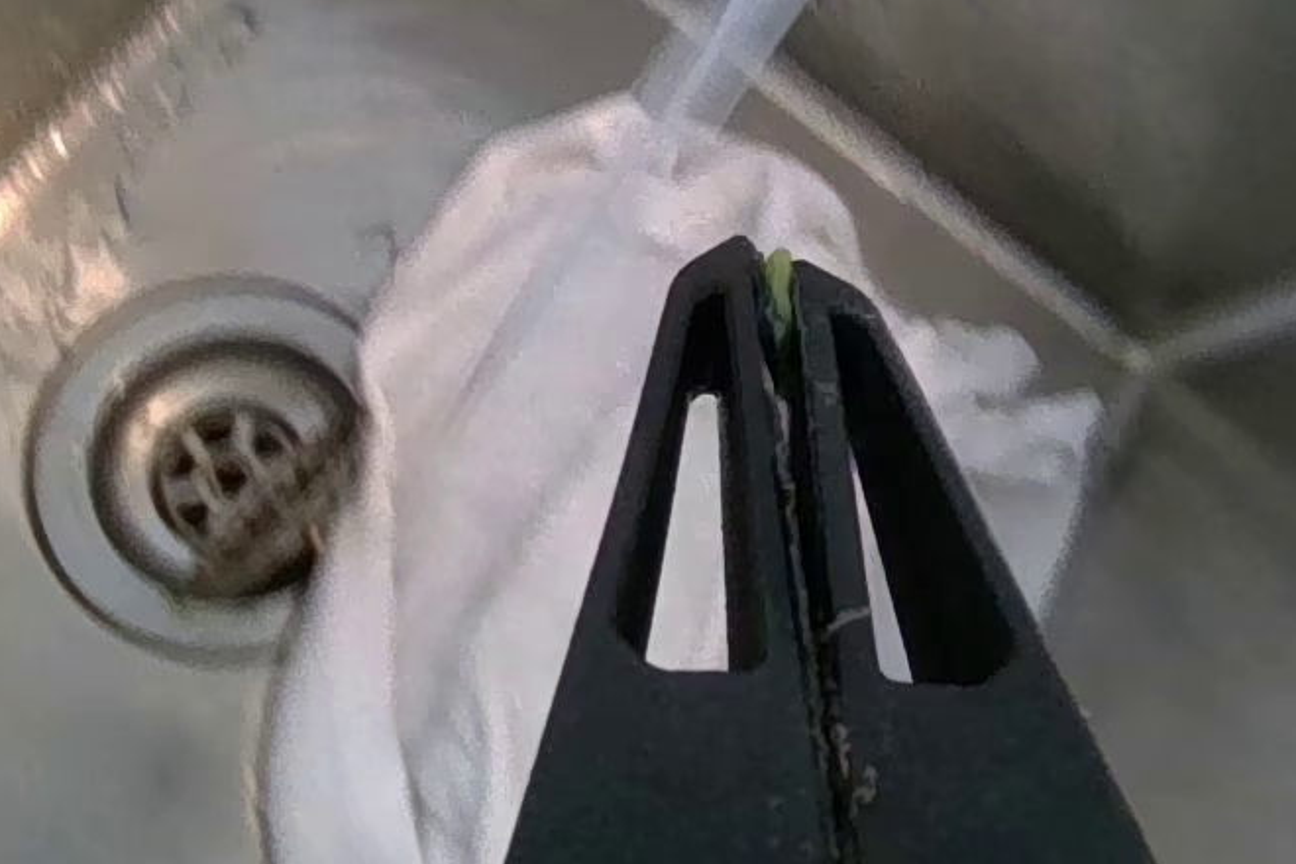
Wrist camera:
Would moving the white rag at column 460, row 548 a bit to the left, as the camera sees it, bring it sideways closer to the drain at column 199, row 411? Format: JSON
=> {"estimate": "yes"}
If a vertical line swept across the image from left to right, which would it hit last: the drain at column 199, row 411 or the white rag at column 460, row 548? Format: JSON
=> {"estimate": "the white rag"}
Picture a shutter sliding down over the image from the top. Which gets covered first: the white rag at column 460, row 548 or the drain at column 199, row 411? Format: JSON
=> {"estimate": "the drain"}
